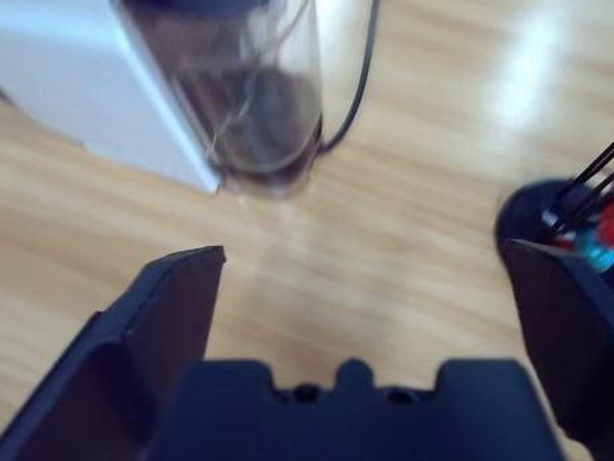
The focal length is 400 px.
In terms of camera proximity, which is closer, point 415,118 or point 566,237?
point 566,237

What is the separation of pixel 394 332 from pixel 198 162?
0.190m

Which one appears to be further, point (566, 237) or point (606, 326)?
point (566, 237)

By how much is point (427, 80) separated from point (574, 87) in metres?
0.138

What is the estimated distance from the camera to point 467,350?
0.275 metres

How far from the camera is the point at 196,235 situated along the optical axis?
32.9 centimetres

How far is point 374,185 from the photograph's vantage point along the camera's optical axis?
1.098 feet

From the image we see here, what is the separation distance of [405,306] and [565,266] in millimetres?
214

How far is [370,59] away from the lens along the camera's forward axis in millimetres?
379

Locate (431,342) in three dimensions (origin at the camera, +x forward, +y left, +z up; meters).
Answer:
(0.280, -0.092, -0.083)

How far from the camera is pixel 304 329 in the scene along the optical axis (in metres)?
0.292

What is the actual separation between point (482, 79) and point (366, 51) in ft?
0.366

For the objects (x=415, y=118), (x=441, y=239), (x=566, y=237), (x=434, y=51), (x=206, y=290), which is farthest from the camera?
(x=434, y=51)

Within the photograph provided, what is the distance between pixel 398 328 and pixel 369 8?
31.7cm

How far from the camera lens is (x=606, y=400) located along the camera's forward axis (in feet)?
0.227

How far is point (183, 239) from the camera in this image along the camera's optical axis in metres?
0.328

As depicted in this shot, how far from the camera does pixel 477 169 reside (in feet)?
1.093

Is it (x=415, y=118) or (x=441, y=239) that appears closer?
(x=441, y=239)

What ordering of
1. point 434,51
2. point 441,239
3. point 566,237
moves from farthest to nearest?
point 434,51 > point 441,239 > point 566,237

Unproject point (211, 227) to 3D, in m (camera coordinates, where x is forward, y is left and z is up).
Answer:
(0.331, 0.076, 0.002)

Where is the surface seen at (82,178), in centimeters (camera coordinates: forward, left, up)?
(35.7, 18.5, 4.2)

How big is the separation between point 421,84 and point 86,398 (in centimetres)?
37.2

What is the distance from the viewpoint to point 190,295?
0.103 meters
